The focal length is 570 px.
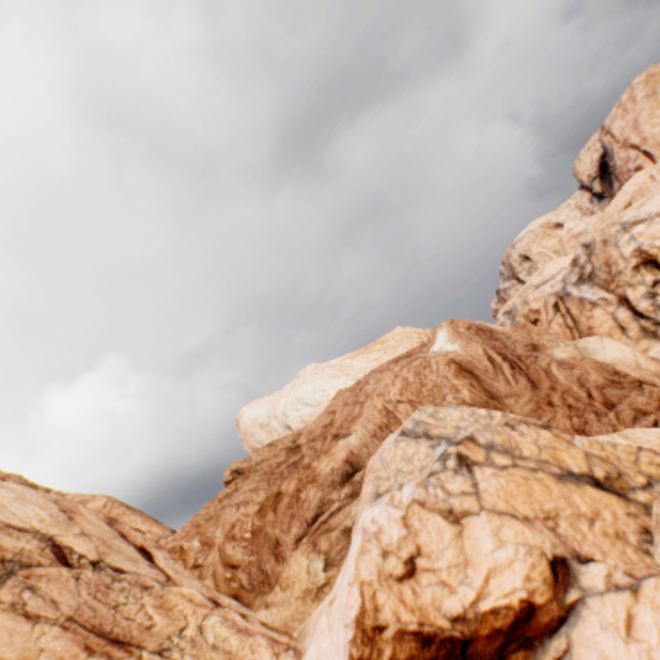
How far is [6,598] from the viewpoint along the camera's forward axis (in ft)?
42.3

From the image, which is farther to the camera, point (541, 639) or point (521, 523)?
point (521, 523)

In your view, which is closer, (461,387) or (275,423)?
(461,387)

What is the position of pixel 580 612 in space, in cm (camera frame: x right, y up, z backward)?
(498, -556, -1075)

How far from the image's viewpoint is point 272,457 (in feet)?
82.1

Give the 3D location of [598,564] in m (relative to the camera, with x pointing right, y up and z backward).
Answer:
(5.63, -4.87, -11.30)

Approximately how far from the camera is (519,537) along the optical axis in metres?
11.9

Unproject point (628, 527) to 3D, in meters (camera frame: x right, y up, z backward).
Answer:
(7.26, -4.76, -13.04)

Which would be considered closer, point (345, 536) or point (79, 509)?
point (345, 536)

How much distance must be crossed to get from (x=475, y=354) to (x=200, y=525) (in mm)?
12101

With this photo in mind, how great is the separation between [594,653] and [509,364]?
12.5 metres

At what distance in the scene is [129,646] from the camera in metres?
12.8

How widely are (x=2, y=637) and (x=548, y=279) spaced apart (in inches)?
2342

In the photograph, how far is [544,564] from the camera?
36.9 ft

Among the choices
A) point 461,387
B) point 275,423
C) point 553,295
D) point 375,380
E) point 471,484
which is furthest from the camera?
point 553,295

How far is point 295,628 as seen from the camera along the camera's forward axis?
1601 centimetres

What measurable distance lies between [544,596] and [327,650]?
17.8 ft

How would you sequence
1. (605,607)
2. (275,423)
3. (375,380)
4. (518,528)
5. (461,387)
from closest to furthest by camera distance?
1. (605,607)
2. (518,528)
3. (461,387)
4. (375,380)
5. (275,423)

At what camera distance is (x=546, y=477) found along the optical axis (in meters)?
13.9

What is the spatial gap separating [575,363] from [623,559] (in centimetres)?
1333

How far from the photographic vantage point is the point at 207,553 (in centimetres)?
1981

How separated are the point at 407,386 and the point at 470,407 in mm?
3441

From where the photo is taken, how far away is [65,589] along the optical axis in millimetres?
13905
